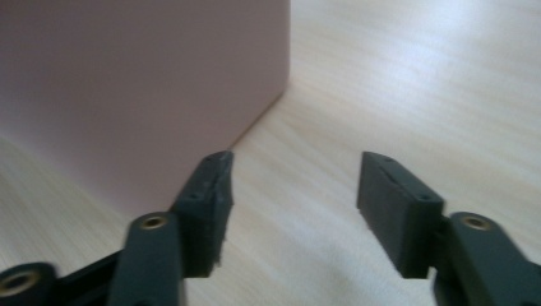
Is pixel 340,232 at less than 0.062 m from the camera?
no
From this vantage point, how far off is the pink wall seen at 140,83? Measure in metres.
0.090 m
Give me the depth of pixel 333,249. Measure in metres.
0.144 m
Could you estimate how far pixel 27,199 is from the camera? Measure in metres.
0.174 m
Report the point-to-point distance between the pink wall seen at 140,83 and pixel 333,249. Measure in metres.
0.118 m
